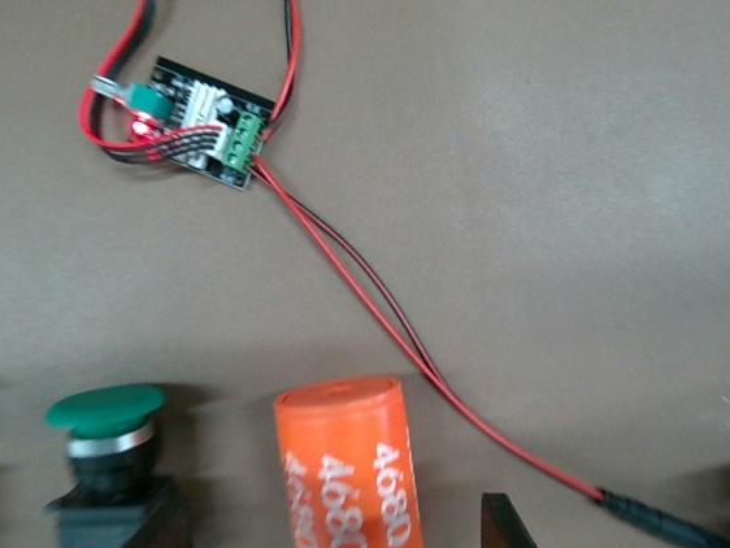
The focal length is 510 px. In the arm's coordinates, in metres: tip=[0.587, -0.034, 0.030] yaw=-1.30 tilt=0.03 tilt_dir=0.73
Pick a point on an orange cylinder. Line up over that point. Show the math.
Orange cylinder: at (355, 500)
Spot straight below the gripper: (338, 507)
Gap right in the picture ~ 0.005 m
Gap up in the picture ~ 0.004 m
Picture right, in the arm's axes = (cos(yaw), sin(yaw)) = (cos(-1.30), sin(-1.30)) = (0.267, -0.964)
Picture up, in the arm's axes = (-sin(yaw), cos(yaw)) = (0.964, 0.267)
Move = gap right * picture right + gap up * picture up = 0.005 * (0.267, -0.964) + 0.004 * (0.964, 0.267) = (0.005, -0.004) m
Target = tip + move = (0.587, -0.034) + (0.005, -0.004) = (0.592, -0.038) m
Distance to move = sqrt(0.005**2 + (-0.004)**2) = 0.006 m
Lined up before the move (within 0.02 m)? 0.006 < 0.02, so yes
